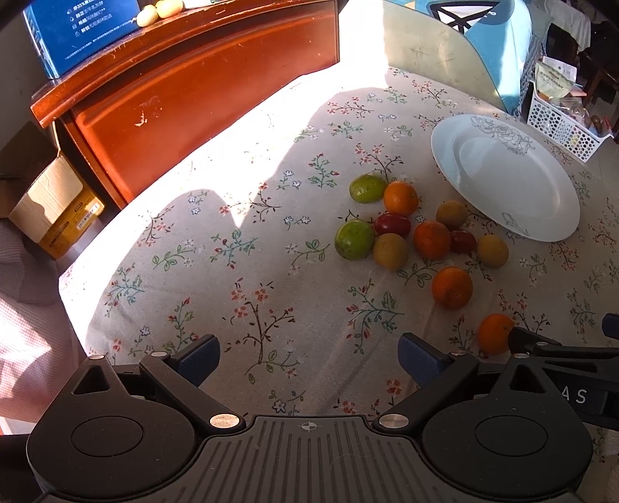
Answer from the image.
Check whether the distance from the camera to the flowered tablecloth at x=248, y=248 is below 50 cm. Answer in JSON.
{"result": true}

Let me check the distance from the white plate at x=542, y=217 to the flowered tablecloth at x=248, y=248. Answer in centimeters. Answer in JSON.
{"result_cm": 29.9}

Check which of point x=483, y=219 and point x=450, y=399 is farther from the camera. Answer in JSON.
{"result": "point x=483, y=219"}

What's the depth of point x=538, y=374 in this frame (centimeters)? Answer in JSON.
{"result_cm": 6.5}

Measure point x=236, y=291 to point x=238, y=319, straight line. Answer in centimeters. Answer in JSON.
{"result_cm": 2.3}

